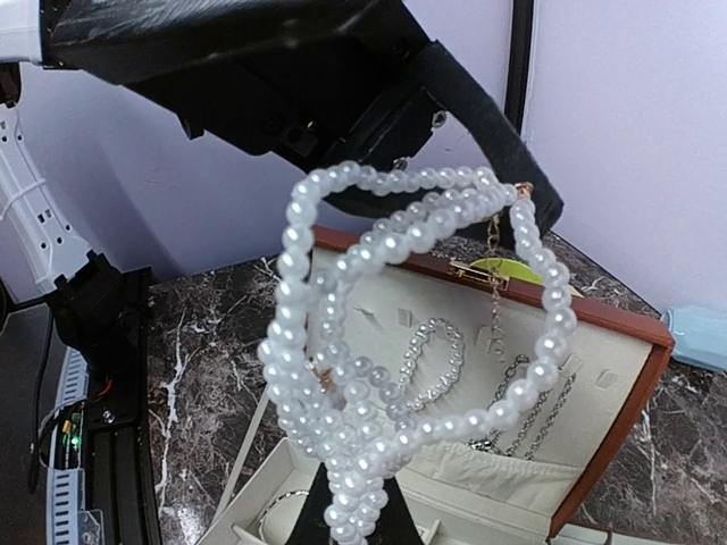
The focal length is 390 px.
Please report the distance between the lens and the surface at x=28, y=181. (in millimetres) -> 281 mm
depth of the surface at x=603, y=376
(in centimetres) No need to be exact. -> 18 cm
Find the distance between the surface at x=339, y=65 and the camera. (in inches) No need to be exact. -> 4 in
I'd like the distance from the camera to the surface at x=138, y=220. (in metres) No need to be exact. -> 0.55 m
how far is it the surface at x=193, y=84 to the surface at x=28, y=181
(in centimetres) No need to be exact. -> 34 cm
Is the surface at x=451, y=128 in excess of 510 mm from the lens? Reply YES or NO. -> YES
